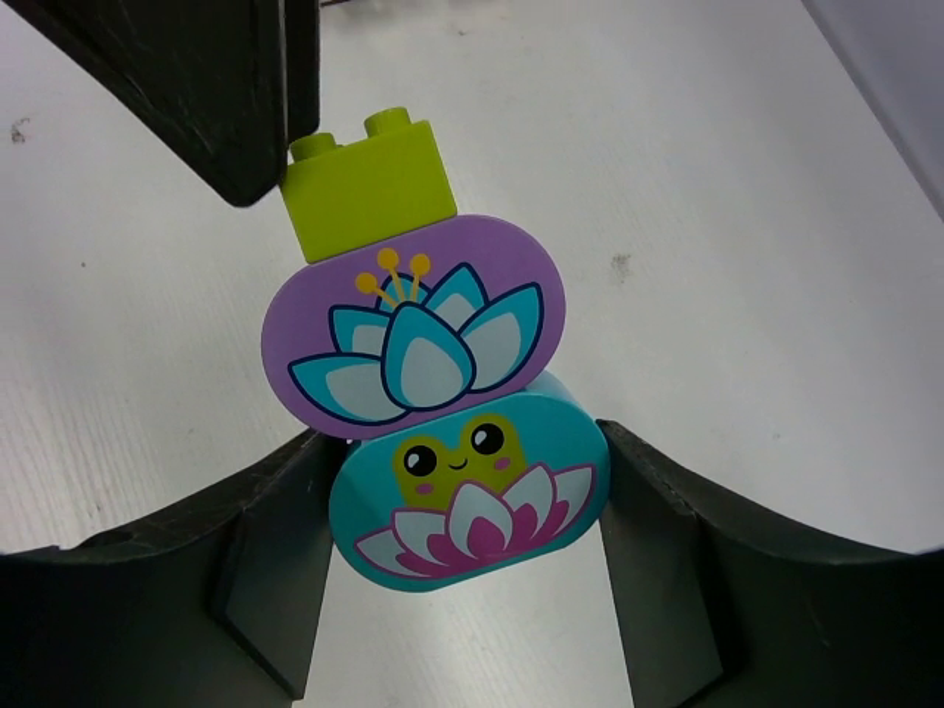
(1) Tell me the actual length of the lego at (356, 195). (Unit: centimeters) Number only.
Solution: 3.0
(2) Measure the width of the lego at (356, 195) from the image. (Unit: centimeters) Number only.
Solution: 1.8
